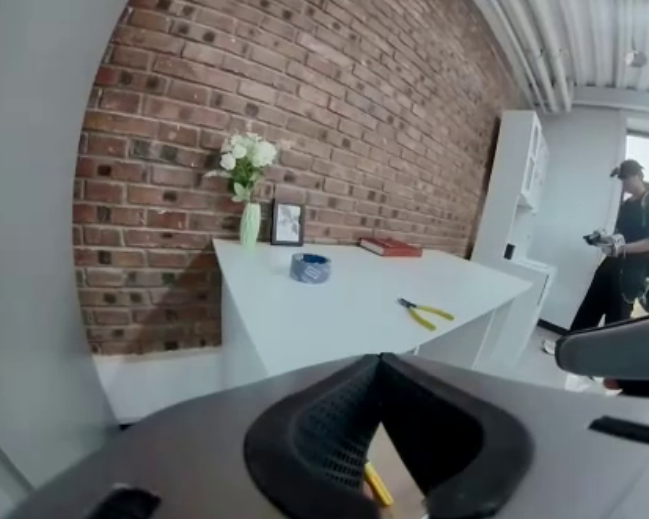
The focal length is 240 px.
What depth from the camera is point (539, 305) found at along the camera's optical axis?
1.269 metres

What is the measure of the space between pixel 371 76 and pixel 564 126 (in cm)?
293.5

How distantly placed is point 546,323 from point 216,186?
3.362 meters

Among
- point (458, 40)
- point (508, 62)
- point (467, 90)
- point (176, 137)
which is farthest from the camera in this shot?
point (508, 62)

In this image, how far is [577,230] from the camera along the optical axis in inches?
67.24

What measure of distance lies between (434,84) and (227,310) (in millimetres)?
1360

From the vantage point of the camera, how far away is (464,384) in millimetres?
71

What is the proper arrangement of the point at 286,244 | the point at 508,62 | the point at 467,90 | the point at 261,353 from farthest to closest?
1. the point at 508,62
2. the point at 467,90
3. the point at 286,244
4. the point at 261,353

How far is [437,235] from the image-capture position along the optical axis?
53.70 inches

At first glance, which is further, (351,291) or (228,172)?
(228,172)

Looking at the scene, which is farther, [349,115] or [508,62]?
[508,62]

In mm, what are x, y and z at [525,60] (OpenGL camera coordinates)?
(1691, 1817, -1209)

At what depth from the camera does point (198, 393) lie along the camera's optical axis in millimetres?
796

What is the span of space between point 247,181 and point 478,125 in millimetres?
1603

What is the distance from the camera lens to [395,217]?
110.8 cm

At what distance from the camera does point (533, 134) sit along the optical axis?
1.190 metres

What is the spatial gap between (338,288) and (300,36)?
800mm

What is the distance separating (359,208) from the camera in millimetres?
968

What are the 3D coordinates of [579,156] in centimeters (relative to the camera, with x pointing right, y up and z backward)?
(287.4, 120.4, -159.8)

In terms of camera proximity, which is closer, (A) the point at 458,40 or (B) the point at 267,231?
(B) the point at 267,231

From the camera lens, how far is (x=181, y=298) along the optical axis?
0.715 meters

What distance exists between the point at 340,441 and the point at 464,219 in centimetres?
179.4

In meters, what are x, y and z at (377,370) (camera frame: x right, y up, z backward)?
(0.022, -0.051, -0.101)
